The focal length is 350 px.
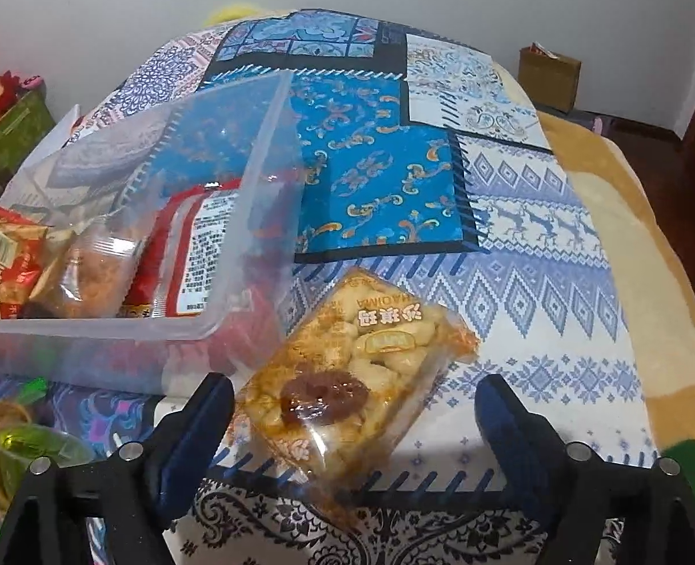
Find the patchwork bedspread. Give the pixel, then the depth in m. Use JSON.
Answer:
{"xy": [506, 230], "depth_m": 0.169}

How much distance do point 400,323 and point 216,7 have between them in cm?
135.5

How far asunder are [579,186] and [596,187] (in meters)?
0.018

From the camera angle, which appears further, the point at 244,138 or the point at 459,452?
the point at 244,138

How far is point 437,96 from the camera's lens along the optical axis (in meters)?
0.255

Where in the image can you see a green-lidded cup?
(20,453)

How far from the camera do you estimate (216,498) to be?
10.9 centimetres

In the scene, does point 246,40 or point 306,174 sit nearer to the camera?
point 306,174

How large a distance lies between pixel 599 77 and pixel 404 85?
58.79 inches

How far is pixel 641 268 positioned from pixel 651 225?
72 mm

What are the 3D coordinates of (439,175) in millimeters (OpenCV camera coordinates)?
(55, -64, 200)

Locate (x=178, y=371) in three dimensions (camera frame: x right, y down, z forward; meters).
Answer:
(-0.058, 0.030, 0.110)

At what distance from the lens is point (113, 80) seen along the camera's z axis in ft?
3.497

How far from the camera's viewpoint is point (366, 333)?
116 mm

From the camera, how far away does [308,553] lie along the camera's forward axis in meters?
0.092

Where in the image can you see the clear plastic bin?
[226,276]

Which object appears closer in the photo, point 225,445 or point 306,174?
point 225,445

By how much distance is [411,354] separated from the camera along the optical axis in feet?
0.368

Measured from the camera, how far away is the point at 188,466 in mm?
71

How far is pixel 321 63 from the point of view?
33.1cm
